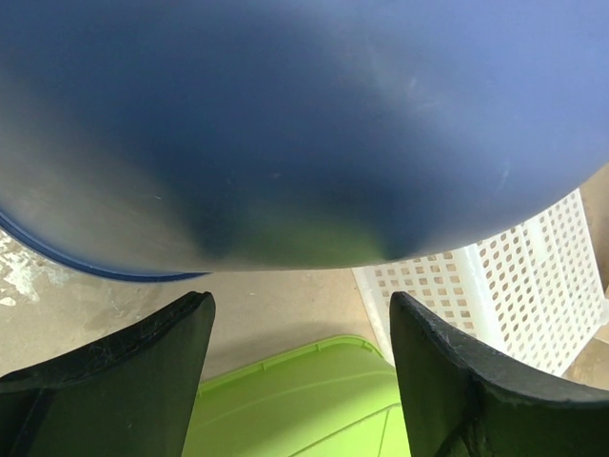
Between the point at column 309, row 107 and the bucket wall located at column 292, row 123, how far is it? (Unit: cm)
0.4 centimetres
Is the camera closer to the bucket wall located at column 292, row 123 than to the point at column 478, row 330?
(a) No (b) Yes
b
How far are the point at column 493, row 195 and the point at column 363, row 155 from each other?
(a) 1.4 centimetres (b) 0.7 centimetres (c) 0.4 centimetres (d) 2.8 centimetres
d
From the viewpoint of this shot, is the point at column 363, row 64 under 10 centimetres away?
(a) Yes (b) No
a
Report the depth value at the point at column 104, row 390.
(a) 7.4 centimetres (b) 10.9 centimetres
a
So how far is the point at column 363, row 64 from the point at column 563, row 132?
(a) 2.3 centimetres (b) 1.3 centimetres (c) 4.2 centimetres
c
